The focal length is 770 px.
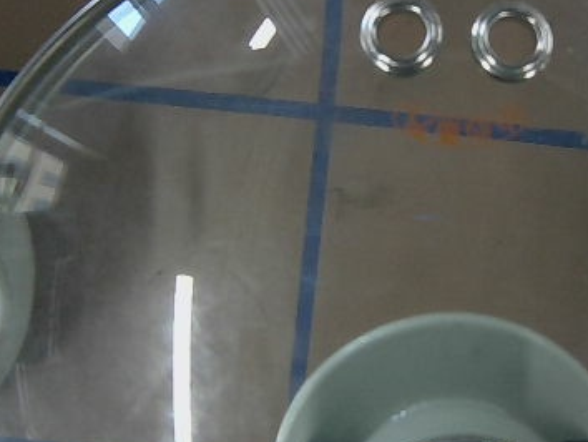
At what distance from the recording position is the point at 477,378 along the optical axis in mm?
146

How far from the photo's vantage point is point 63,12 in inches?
18.06

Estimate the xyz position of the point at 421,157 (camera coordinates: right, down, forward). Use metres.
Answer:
(0.076, -0.038, 0.452)

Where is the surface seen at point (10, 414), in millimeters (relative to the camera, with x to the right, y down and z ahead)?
(-70, 48, 206)

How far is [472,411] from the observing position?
13.8 cm

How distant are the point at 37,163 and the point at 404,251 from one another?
0.258 meters

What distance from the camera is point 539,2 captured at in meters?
0.190

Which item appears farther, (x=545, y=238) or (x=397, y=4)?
(x=545, y=238)

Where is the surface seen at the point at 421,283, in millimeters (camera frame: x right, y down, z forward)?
(70, 34, 419)

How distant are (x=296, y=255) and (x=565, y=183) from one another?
0.592 feet

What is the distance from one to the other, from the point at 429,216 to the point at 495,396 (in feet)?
0.921

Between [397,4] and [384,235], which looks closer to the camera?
[397,4]

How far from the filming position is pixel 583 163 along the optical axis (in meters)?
0.430

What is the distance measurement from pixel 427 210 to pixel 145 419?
229mm

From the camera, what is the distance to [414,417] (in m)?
0.140

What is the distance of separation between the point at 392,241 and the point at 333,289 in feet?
0.144

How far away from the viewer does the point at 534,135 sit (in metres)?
0.436

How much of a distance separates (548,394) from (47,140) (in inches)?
4.93

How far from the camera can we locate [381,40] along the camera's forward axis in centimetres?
21.0

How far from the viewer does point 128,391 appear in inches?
9.10
